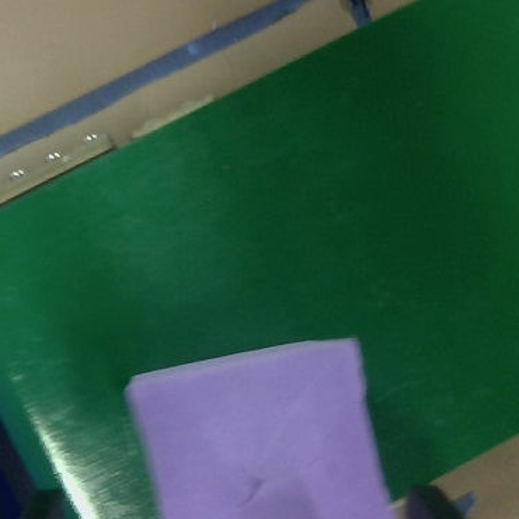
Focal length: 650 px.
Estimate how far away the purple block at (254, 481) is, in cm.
21.8
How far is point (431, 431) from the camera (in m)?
0.219
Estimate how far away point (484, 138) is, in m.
0.223
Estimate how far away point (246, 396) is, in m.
0.217
